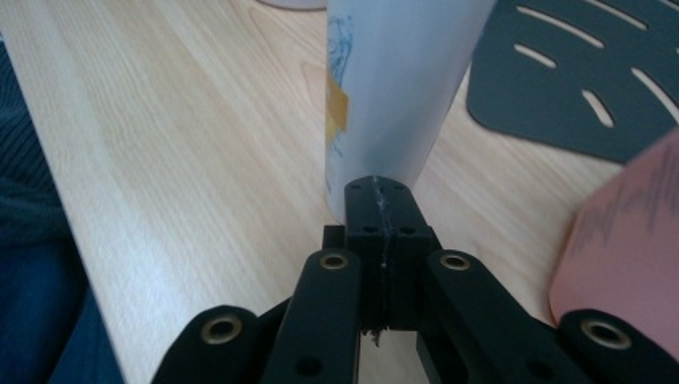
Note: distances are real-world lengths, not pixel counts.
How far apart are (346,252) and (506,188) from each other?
107 mm

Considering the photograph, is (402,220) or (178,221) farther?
(178,221)

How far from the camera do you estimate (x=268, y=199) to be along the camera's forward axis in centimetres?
14.4

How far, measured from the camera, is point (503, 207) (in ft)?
0.48

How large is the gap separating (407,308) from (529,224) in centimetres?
9.2

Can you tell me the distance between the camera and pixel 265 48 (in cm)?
19.1

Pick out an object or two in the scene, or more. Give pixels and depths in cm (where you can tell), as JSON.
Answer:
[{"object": "black slotted corner tray", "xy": [578, 82], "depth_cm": 18.8}, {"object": "pink cup", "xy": [633, 240]}, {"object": "blue sleeve", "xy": [32, 240], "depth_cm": 15.3}]

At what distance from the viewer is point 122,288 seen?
0.404 ft

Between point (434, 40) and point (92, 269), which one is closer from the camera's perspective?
point (434, 40)

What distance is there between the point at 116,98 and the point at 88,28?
6.2 centimetres

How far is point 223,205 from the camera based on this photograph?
14.2 cm

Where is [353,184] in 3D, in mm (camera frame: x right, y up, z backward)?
(4, 2, -97)

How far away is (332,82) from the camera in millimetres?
80

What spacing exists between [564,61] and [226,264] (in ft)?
0.69

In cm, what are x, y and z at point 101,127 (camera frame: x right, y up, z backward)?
(-10.9, 3.0, -15.9)

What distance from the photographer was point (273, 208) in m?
0.14

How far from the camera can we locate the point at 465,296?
0.203 feet

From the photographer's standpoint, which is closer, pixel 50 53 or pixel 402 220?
pixel 402 220
